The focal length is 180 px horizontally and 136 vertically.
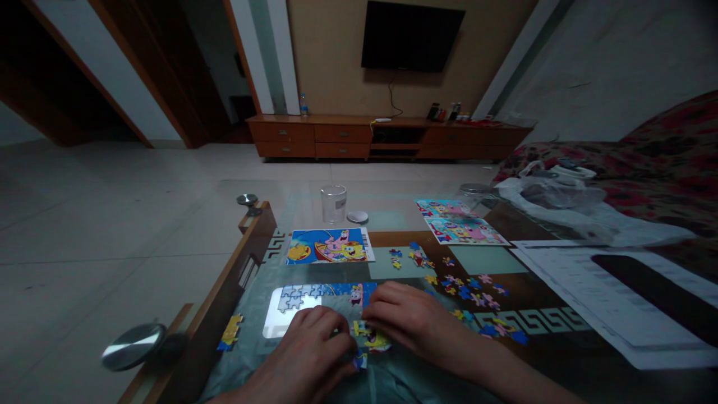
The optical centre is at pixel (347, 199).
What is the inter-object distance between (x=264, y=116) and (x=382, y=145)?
1.110 m

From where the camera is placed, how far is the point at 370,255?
0.340m

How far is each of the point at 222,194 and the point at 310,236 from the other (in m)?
1.042

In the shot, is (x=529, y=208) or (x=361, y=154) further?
(x=361, y=154)

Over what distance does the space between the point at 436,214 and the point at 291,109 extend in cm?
172.7

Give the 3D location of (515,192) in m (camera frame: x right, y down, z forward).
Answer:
(0.497, -0.028, 0.517)

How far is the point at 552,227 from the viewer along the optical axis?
44.0 cm

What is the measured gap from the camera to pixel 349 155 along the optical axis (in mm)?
1578

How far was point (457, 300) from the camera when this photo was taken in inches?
10.77

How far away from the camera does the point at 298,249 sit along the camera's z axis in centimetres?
34.5

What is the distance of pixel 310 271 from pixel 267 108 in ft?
5.875

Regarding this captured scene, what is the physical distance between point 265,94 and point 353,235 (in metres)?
1.779

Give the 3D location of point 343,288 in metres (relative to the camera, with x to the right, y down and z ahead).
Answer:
(-0.006, 0.191, 0.284)

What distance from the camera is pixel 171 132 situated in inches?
66.24

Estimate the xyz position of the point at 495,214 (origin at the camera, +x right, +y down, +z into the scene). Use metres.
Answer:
(0.507, 0.069, 0.600)

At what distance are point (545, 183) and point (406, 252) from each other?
454mm

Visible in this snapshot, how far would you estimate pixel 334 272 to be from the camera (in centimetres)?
40.6

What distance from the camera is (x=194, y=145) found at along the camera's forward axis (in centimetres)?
188.7

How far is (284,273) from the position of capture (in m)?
0.403
